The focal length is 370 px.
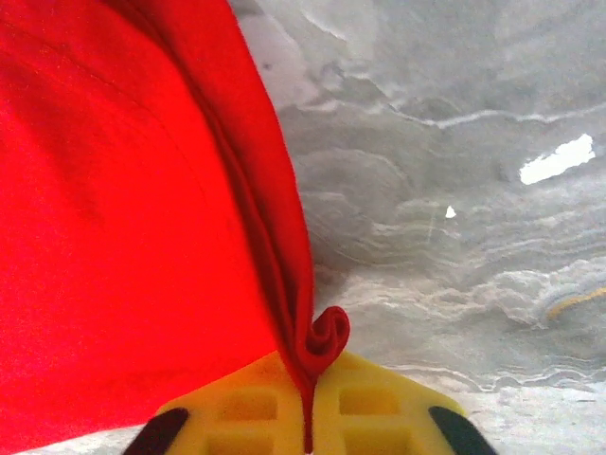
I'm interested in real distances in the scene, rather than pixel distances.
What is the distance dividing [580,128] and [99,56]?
0.104 metres

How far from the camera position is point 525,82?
0.229 ft

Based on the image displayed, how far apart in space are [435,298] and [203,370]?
0.282 ft

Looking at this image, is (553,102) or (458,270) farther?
(458,270)

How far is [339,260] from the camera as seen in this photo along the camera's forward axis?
0.105 metres

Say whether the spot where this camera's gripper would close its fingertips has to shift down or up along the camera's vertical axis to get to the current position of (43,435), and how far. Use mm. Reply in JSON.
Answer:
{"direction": "down", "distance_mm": 76}

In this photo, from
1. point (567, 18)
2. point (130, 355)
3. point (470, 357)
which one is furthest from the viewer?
point (130, 355)

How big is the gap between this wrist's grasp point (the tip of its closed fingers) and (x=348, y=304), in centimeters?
2.6

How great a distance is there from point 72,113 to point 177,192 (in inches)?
1.29

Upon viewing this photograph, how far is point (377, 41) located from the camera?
0.072 metres

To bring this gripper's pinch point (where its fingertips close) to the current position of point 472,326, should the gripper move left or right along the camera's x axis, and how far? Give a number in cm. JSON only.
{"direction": "right", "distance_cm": 4.7}

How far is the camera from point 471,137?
7.8 cm

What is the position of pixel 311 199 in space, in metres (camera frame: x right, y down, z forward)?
(0.002, -0.007, 0.096)

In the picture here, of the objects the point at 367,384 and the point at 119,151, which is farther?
the point at 119,151

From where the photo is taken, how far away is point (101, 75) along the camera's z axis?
0.283ft

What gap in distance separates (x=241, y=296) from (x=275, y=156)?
0.046 meters

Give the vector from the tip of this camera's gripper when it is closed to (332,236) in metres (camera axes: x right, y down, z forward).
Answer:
(0.007, -0.033, 0.007)

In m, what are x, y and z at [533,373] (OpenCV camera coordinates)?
(0.068, 0.044, 0.109)

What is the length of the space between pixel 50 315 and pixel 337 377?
12.2 centimetres

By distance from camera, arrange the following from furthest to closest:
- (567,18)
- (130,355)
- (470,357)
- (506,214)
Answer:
(130,355) → (470,357) → (506,214) → (567,18)

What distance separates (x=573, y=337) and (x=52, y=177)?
15.0cm

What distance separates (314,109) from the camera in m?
0.083

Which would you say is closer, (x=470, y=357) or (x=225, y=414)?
(x=225, y=414)

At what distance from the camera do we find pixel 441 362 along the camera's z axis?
0.116 meters

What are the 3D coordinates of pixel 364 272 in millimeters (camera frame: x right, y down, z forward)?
(17, 13, 104)

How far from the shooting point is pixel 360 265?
0.104 metres

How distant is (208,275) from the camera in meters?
0.110
